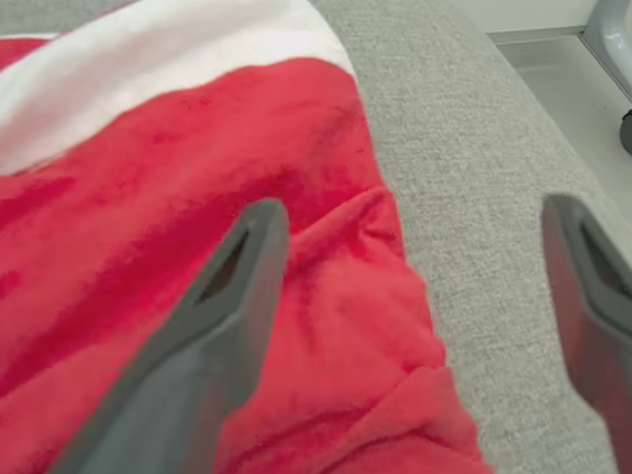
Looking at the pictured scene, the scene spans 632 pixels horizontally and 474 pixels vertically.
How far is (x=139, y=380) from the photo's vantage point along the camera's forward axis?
79 mm

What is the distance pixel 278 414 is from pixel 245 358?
0.139 ft

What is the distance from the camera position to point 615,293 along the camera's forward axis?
0.275ft

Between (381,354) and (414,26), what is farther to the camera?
(414,26)

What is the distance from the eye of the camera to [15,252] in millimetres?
138

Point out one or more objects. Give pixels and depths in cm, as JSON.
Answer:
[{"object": "garment", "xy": [11, 259], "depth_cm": 13.6}]

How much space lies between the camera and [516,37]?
764 mm

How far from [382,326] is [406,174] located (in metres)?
0.091

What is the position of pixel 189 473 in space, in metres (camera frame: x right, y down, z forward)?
(-0.014, 0.026, 0.077)

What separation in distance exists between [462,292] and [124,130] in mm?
107

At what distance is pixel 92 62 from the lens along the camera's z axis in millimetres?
162

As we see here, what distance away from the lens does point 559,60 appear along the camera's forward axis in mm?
940

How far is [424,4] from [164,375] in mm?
286

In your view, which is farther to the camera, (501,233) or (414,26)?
(414,26)

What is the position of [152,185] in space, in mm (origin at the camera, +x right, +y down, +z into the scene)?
(-36, -12, 150)

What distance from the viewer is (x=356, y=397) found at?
13.4 centimetres

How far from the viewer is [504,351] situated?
186mm
